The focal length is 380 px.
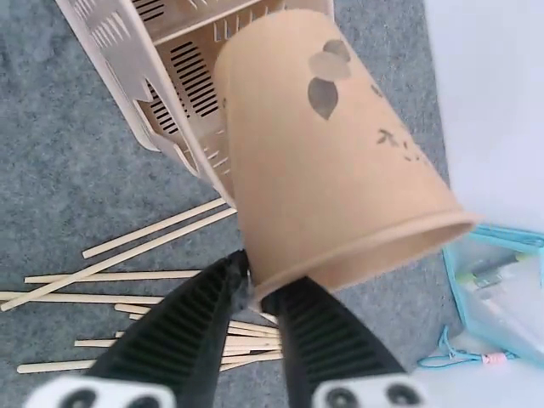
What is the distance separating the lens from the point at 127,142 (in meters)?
0.28

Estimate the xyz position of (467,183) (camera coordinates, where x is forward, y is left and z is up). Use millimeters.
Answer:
(490, -238, 27)

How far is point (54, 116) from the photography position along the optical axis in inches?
9.86

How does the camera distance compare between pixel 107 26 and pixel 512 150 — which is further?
pixel 512 150

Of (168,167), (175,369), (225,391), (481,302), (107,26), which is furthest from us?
(481,302)

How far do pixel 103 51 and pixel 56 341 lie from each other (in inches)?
8.29

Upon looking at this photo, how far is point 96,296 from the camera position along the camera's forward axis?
11.44 inches

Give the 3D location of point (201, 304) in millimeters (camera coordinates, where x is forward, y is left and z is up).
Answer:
(104, 21, -27)

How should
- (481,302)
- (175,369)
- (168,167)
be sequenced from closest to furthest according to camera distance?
1. (175,369)
2. (168,167)
3. (481,302)

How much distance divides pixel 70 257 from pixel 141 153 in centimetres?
9.0

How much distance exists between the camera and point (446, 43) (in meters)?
0.41

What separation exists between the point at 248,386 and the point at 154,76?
346mm

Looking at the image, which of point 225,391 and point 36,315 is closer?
point 36,315

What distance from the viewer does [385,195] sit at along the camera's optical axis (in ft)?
0.34

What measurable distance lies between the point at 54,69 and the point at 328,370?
9.99 inches

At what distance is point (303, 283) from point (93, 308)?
24.2 cm

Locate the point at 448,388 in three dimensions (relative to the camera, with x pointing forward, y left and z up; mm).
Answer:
(558, -244, -266)

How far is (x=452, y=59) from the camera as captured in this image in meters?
0.42

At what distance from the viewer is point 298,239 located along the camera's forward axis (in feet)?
0.35

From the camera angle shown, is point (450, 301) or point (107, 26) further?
point (450, 301)

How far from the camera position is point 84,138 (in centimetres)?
26.3

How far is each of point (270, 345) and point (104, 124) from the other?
267 millimetres

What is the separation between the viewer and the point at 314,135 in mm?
114
